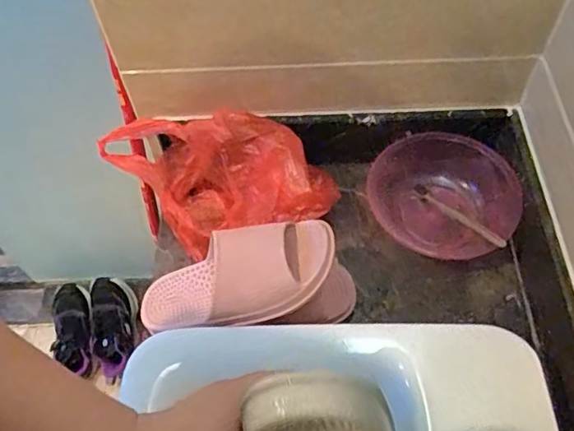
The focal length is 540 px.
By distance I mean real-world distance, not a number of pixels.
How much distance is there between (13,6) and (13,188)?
648 millimetres

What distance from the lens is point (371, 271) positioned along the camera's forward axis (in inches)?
28.43

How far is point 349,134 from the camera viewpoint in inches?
30.43

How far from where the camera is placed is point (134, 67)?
0.68 m

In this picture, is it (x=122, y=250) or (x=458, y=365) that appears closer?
(x=458, y=365)

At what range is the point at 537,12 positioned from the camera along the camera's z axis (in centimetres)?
63.1

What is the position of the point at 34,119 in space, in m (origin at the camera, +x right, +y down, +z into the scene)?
(-0.513, -0.194, 1.092)

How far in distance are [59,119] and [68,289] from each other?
41.5 cm

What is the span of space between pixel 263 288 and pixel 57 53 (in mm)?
557

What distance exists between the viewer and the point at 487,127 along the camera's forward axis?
0.76m

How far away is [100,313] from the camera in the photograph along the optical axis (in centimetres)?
127.2

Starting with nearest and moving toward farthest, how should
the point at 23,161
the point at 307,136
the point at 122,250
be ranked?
1. the point at 307,136
2. the point at 23,161
3. the point at 122,250

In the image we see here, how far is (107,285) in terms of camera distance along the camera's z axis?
126.5 cm

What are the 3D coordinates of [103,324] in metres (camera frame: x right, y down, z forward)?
(-0.435, 0.258, 1.272)

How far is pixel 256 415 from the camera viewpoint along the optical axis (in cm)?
29.9

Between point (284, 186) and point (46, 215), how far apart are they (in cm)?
95.0

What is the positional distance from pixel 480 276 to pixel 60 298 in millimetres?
973

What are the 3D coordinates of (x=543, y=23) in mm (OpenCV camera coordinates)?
(305, -229, 640)

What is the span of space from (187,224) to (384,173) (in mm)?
296

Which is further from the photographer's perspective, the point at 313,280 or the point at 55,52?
the point at 55,52

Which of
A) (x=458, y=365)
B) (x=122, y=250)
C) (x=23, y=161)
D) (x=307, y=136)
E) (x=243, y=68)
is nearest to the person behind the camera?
(x=458, y=365)

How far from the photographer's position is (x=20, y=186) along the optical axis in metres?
1.29
